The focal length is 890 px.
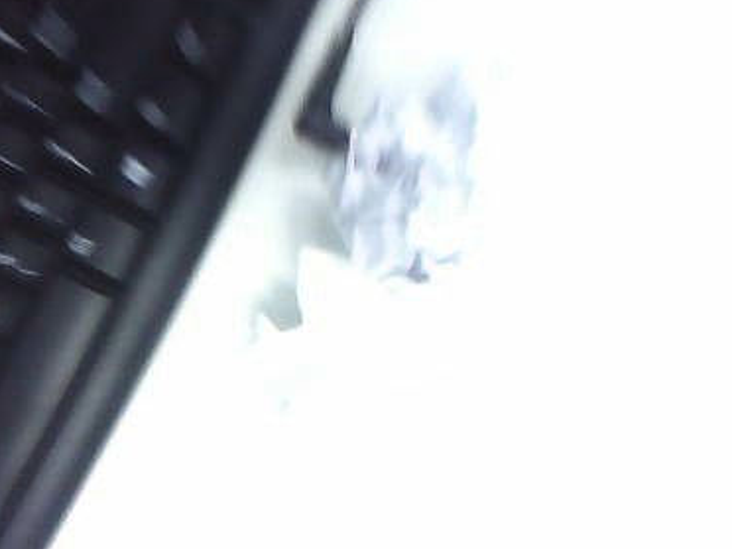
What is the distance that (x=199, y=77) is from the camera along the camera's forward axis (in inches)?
10.58

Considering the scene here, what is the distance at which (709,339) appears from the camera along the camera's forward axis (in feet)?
0.867

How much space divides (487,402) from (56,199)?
0.143 metres

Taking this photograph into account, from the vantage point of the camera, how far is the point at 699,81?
0.268 metres

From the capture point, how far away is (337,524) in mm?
282

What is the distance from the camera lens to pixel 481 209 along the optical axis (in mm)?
277

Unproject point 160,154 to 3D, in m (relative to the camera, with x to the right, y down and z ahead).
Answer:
(-0.061, -0.036, 0.269)

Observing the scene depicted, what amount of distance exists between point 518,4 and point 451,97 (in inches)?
1.39

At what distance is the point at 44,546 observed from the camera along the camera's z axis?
0.283 metres

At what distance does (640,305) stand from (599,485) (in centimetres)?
5.6

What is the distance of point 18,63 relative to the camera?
27.1cm

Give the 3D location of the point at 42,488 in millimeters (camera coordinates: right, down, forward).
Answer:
(-97, 65, 275)

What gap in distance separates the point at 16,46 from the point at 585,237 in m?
0.180

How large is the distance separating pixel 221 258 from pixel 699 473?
0.162m

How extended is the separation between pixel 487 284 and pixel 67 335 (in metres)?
0.127

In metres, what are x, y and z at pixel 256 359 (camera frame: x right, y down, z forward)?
(-0.035, 0.027, 0.287)

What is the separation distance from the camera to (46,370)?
271 millimetres

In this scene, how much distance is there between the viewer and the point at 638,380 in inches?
10.52
